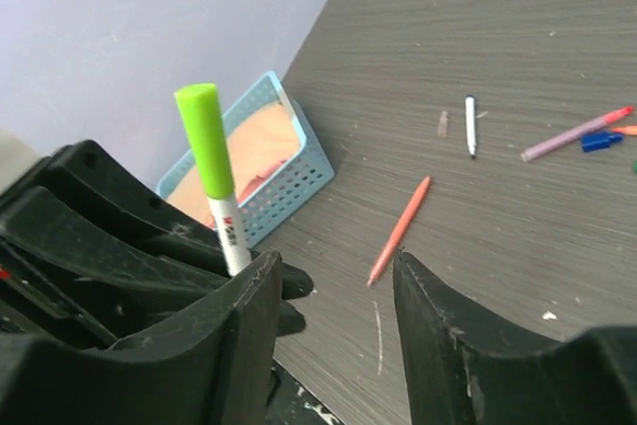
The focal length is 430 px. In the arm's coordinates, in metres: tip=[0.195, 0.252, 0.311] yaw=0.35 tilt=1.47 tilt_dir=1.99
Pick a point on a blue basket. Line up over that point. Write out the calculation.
Blue basket: pixel (270, 173)
Where the gripper would land: (548, 387)
Error right in the image ≈ -0.252 m
Error up in the image ≈ 0.274 m
Image right, in the arm's axes = (cos(yaw), sin(yaw)) = (cos(0.35), sin(0.35)) = (0.939, 0.343)
Image up, in the arm's axes = (-sin(yaw), cos(yaw)) = (-0.343, 0.939)
Move = error right × image right + error up × image up = -0.252 × (0.939, 0.343) + 0.274 × (-0.343, 0.939) = (-0.331, 0.171) m
New position = tip + move = (0.195, 0.252) + (-0.331, 0.171) = (-0.136, 0.423) m
Distance to move = √((-0.331)² + 0.171²) = 0.373 m
Lined up before the move (within 0.02 m)? 0.373 ≥ 0.02, so no
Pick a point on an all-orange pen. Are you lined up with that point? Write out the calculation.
All-orange pen: pixel (400, 228)
Where the gripper would land: (548, 387)
Error right in the image ≈ -0.114 m
Error up in the image ≈ 0.182 m
Image right, in the arm's axes = (cos(yaw), sin(yaw)) = (cos(0.35), sin(0.35)) = (0.939, 0.343)
Image up, in the arm's axes = (-sin(yaw), cos(yaw)) = (-0.343, 0.939)
Move = error right × image right + error up × image up = -0.114 × (0.939, 0.343) + 0.182 × (-0.343, 0.939) = (-0.169, 0.132) m
New position = tip + move = (0.195, 0.252) + (-0.169, 0.132) = (0.026, 0.384) m
Distance to move = √((-0.169)² + 0.132²) = 0.214 m
Lined up (within 0.02 m)? 0.214 ≥ 0.02, so no
